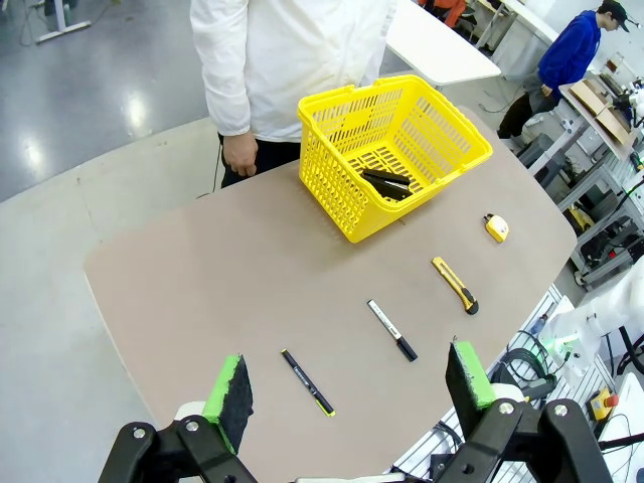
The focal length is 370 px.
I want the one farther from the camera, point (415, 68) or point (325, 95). point (415, 68)
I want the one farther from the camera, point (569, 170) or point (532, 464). point (569, 170)
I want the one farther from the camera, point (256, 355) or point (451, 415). point (451, 415)
